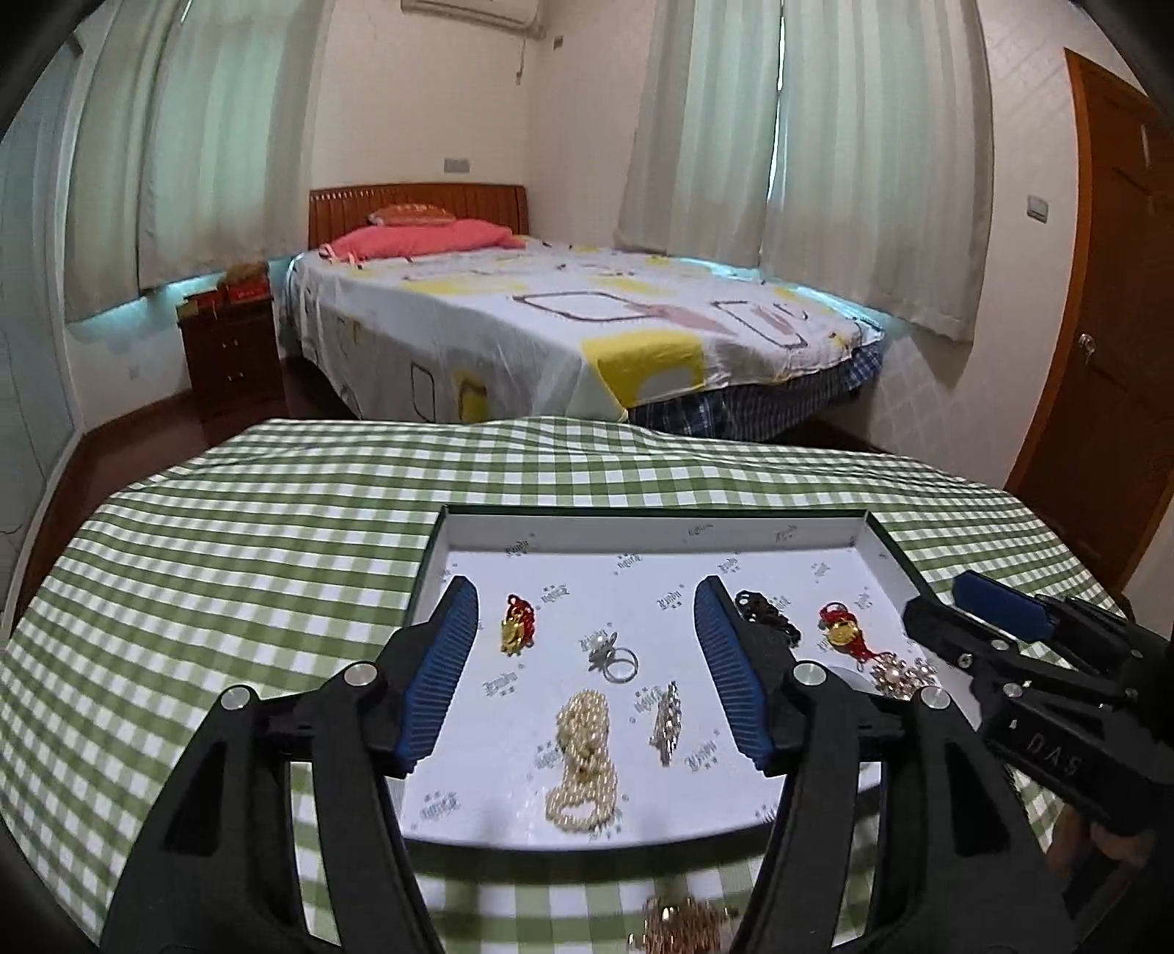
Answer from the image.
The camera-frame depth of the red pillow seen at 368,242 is 1631 mm.
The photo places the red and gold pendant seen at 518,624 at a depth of 239 mm.
